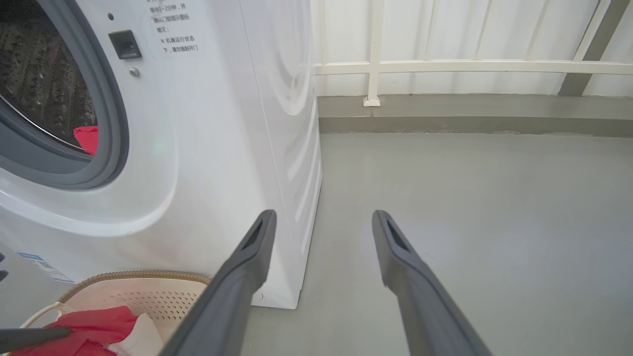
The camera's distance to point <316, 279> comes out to 20.9 inches.
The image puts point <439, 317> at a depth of 2.5 inches.
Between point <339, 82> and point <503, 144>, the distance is 28.4 inches.
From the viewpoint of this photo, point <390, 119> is 39.1 inches away.
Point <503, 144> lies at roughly 35.6 inches from the camera.
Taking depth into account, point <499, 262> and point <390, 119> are 26.1 inches apart.
